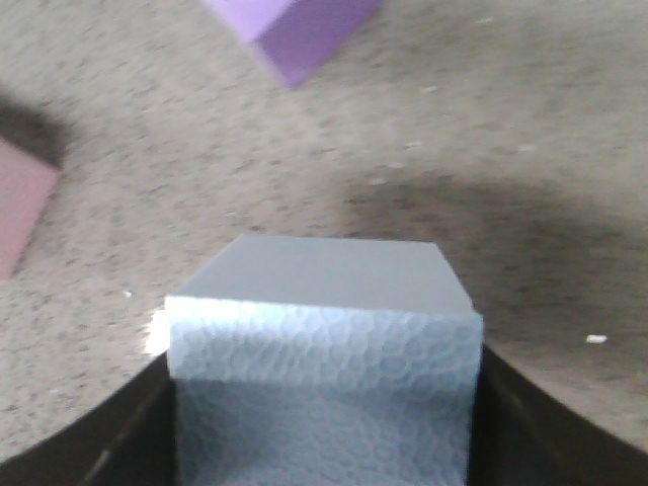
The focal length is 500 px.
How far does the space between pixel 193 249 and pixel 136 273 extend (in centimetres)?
3.0

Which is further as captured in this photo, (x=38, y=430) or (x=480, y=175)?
(x=38, y=430)

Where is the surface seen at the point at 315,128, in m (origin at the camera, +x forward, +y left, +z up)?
(0.223, 0.003, 0.046)

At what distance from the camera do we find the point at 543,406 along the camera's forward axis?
80mm

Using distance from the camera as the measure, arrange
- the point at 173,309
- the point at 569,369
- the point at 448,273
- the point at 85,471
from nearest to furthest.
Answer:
the point at 85,471 < the point at 173,309 < the point at 448,273 < the point at 569,369

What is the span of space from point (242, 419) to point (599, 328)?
6.60 inches

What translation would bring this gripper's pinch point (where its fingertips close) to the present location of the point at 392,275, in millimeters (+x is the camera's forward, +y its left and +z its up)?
(4, -14, 21)

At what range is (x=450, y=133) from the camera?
0.215 meters

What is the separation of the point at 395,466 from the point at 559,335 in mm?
137

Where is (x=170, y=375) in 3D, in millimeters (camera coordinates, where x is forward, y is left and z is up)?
(92, 28, -27)

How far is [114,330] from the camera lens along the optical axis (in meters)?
0.233

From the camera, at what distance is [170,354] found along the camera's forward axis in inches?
3.90

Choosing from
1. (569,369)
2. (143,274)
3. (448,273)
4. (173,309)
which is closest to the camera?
(173,309)

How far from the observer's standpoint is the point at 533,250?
0.210 m

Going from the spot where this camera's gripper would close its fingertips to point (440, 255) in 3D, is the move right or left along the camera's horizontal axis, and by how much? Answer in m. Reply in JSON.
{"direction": "right", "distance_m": 0.031}

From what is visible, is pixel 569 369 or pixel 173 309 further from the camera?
pixel 569 369

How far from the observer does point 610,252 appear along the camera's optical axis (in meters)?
0.206

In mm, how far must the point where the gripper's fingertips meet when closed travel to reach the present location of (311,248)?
39

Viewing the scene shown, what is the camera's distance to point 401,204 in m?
0.217

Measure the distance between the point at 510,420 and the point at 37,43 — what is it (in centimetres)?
26.0

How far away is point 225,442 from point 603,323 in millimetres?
171

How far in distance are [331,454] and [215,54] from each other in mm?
187

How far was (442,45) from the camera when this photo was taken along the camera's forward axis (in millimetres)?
217

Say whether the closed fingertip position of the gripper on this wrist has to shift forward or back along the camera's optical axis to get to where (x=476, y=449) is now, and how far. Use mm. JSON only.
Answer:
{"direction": "back", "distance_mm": 23}

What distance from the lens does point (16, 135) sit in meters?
0.240

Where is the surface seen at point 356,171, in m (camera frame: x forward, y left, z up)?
(0.220, -0.016, 0.026)

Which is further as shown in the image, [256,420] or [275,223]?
[275,223]
